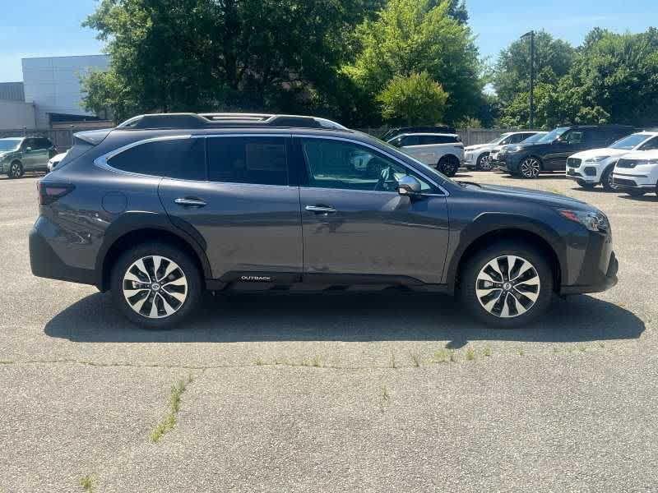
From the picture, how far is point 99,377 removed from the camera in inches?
194

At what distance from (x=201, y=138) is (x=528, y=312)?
3224mm

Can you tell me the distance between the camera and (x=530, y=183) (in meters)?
21.9

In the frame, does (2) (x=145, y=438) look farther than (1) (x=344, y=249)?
No

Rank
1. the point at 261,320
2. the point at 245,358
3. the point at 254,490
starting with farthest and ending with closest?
the point at 261,320, the point at 245,358, the point at 254,490

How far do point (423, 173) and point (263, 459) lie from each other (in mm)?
3169

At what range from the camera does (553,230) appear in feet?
19.5

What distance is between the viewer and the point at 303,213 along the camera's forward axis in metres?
5.90

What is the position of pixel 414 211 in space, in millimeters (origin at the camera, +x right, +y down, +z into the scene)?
(725, -295, 5922)

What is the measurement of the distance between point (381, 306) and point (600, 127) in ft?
66.8

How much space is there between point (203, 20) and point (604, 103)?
28768mm

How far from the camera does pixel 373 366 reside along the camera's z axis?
16.8 feet

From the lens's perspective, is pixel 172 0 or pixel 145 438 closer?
pixel 145 438

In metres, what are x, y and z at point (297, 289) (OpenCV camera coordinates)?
(-0.27, 0.37, 6.05)

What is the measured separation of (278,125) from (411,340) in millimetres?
2280

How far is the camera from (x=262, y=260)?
19.6 feet

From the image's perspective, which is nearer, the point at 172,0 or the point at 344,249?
the point at 344,249

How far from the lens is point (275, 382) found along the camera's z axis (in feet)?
15.8

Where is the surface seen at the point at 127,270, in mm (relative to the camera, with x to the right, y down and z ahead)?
(-1719, 207, 5977)

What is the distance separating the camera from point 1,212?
15.1 meters

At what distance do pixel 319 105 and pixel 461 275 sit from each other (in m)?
31.2

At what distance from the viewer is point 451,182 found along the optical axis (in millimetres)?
6164

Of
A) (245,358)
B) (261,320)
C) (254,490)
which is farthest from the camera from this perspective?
(261,320)
